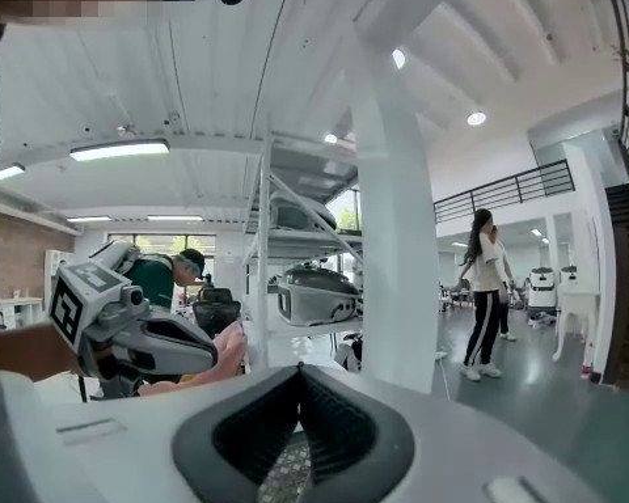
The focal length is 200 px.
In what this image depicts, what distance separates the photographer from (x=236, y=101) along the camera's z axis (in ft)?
5.445

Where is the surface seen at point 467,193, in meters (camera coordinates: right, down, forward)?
(4.602, -1.838, 5.154)

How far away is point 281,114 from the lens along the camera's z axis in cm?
191.7

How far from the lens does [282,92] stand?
5.302 ft

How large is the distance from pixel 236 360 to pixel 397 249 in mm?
1191

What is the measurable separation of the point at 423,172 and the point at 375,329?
28.60 inches

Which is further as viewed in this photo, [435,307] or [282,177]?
[282,177]

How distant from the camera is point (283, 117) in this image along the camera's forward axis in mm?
1957

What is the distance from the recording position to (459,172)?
17.358ft

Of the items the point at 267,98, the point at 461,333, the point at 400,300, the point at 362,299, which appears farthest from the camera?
the point at 461,333

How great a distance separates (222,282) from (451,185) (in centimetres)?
770.4

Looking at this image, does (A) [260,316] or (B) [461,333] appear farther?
(B) [461,333]

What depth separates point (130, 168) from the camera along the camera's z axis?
234.7 centimetres

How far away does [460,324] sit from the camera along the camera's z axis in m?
3.058

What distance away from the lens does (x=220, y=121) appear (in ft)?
6.233

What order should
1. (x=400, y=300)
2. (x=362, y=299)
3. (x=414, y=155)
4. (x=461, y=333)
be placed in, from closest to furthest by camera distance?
(x=400, y=300) < (x=414, y=155) < (x=362, y=299) < (x=461, y=333)

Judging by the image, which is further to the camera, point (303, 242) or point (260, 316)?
point (303, 242)

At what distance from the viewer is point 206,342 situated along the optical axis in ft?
0.603

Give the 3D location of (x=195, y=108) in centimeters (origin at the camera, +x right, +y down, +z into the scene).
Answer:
(-118.9, -151.2, 163.0)

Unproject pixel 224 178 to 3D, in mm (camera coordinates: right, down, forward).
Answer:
(-1561, -1307, 3232)

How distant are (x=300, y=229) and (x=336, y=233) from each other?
0.188 meters

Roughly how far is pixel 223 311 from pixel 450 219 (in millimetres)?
6726

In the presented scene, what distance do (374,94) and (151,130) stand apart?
8.144ft
